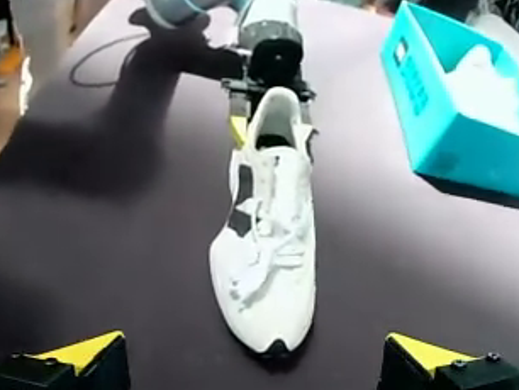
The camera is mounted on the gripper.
Q1. Given a maximum jaw aperture of 20 cm, is the shoe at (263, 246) too wide to be grasped between the jaws?
A: No B: Yes
A1. A

Q2. Seen from the wrist camera, is moving the shoe toward the teal box at (457, 148) a move to the right or to the left?
A: right B: left
A2. A

Q3. Tell me whether the teal box at (457, 148) needs to go down or up in the image to reach the shoe.
A: up B: down
A3. B

